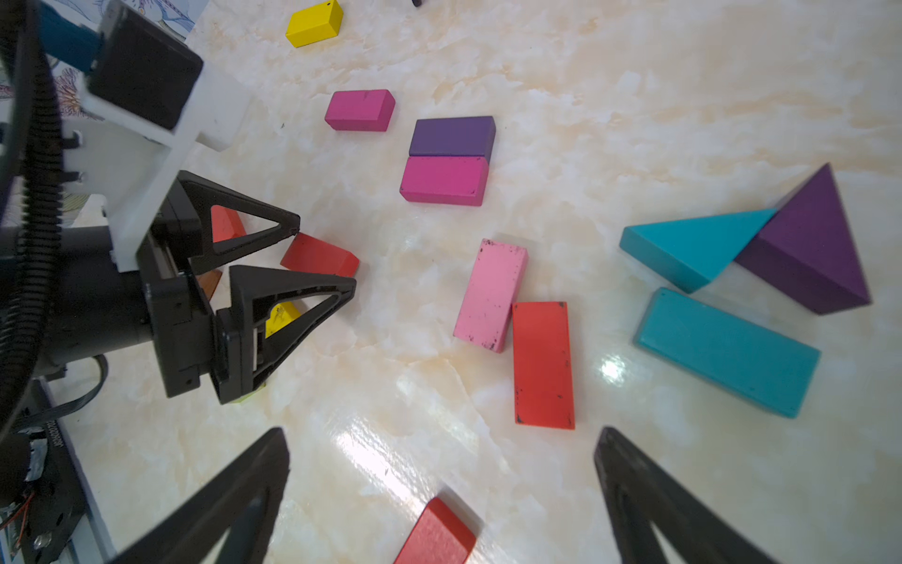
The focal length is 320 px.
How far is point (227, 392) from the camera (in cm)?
15.7
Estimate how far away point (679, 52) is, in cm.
20.0
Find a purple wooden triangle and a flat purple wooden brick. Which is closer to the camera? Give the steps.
Purple wooden triangle: at (811, 244), depth ≈ 13.1 cm
Flat purple wooden brick: at (452, 137), depth ≈ 22.7 cm
Compare the depths: 13.1 < 22.7
Answer: purple wooden triangle
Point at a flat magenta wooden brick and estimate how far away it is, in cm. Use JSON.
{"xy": [444, 179], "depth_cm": 22.1}
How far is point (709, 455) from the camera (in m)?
0.147
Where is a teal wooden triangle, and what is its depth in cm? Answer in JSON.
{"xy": [692, 249], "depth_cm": 14.4}
